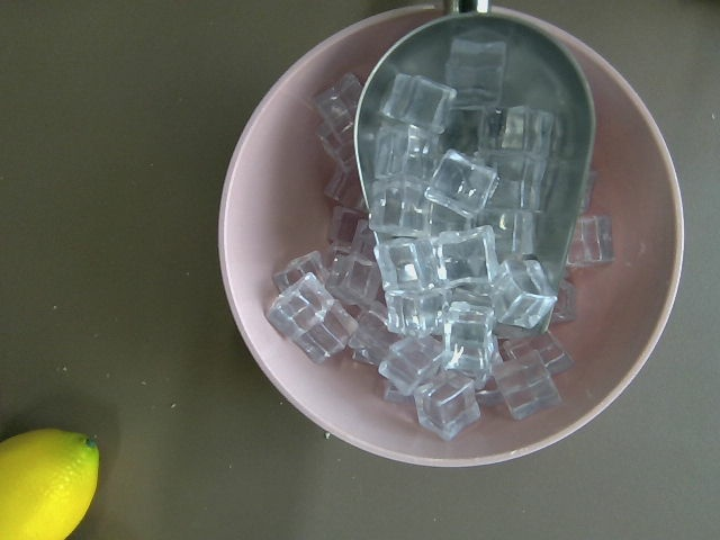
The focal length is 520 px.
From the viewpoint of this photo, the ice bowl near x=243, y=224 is 24.2 cm away.
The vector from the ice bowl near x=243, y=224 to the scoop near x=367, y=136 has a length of 7.0 cm.
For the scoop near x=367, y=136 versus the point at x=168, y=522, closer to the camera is the scoop near x=367, y=136.
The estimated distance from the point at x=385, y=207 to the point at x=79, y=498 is 24.0 cm.
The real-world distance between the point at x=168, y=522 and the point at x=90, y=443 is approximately 7.3 cm.
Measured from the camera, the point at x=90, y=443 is 30.7 cm away.
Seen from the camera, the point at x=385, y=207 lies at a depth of 23.7 cm.
